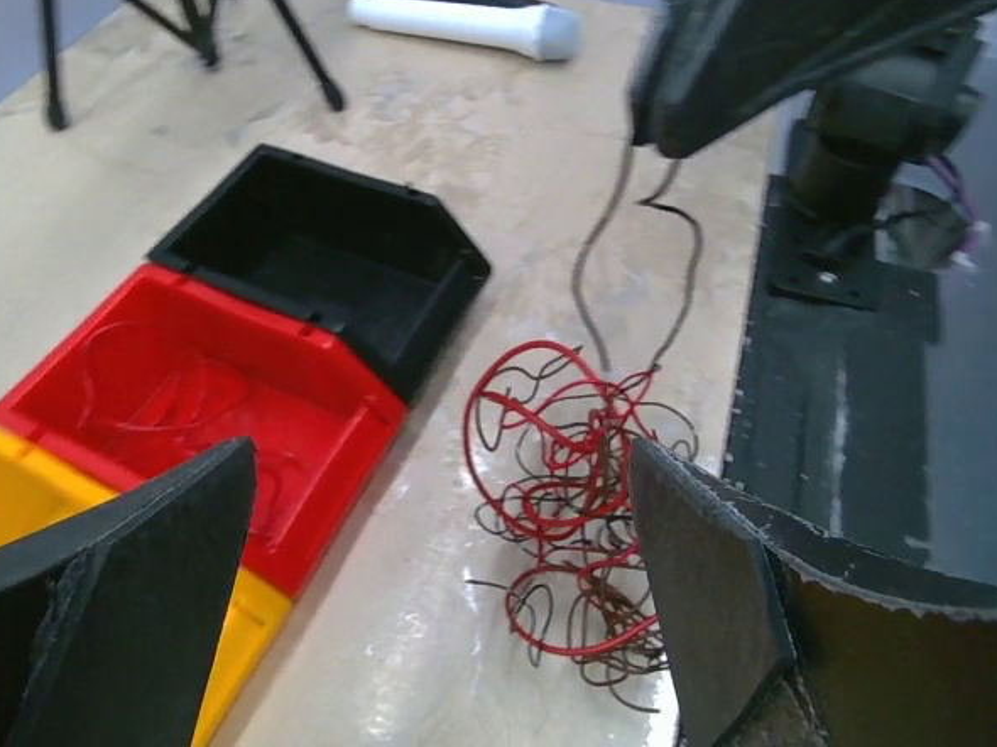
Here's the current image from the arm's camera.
Q: how much do we shift the wrist sideways to center the fingers on the black bin at (357, 256)
Write numbers in words.
A: left: eight centimetres
Q: I want to know how far the black bin at (357, 256) is from the camera. Write numbers in words.
A: forty-nine centimetres
